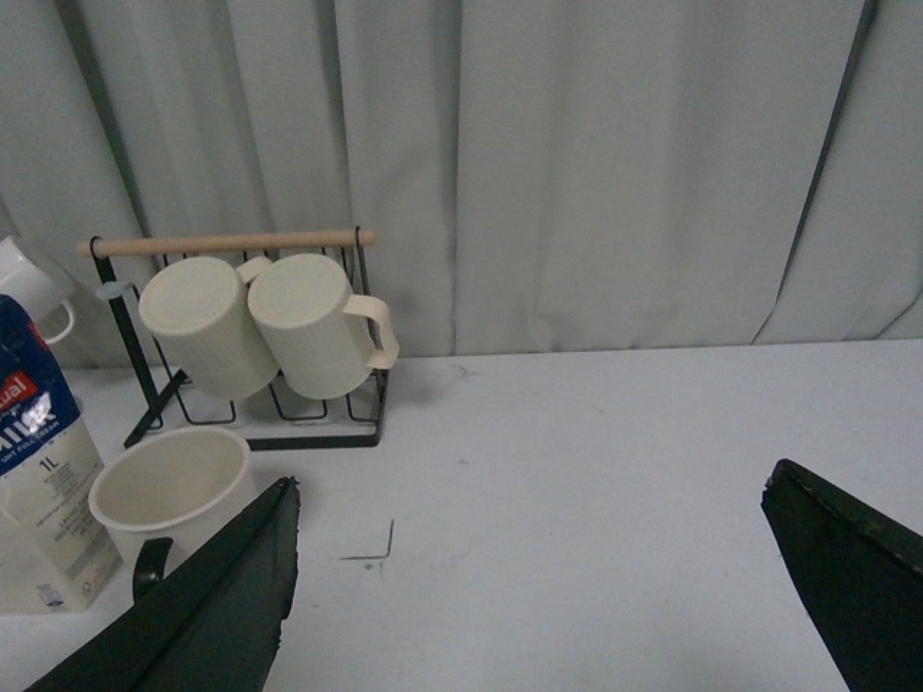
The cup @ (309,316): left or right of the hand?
Left
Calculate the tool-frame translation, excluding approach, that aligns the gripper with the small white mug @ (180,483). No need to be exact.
21 cm to the left, 22 cm down
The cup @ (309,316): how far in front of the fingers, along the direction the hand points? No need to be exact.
29 cm
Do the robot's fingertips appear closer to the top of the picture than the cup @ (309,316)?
No
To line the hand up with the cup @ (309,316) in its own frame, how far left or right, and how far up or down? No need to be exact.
12 cm to the left, 11 cm down
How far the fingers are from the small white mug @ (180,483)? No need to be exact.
38 cm
